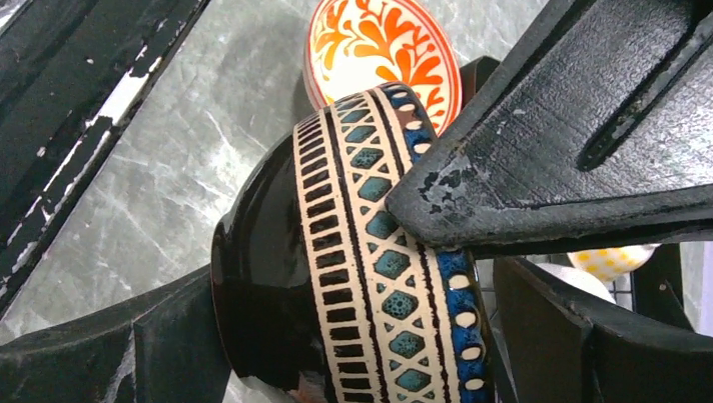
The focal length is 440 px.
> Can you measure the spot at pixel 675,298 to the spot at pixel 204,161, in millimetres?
437 mm
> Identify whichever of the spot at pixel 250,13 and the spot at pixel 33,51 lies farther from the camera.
the spot at pixel 250,13
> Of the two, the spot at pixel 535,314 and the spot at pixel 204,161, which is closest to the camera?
the spot at pixel 535,314
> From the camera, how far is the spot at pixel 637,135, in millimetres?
74 mm
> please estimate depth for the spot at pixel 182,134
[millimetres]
260 mm
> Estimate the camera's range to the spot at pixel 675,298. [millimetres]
396 mm
